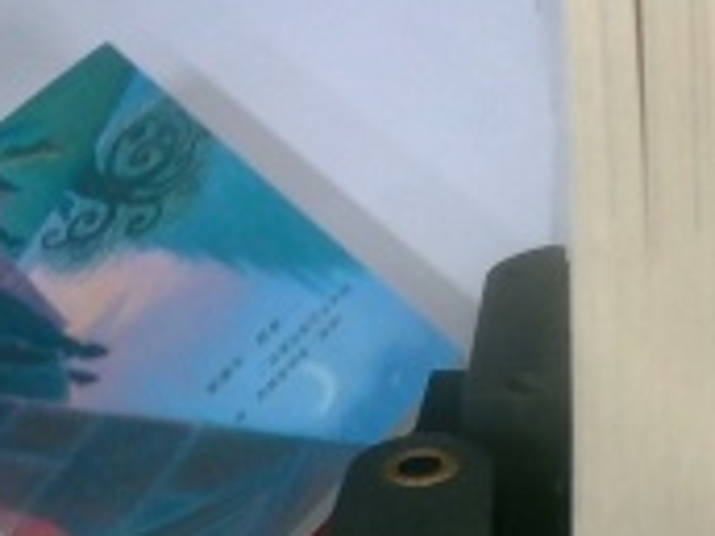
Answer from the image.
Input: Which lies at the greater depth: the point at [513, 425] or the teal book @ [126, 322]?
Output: The teal book @ [126, 322]
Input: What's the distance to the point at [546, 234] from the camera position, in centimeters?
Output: 42.1cm
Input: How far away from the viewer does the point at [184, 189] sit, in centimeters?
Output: 42.1cm
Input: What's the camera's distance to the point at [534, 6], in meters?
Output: 0.478m
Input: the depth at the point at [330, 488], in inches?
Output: 13.9in
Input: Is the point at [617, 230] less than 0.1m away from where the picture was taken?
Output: Yes
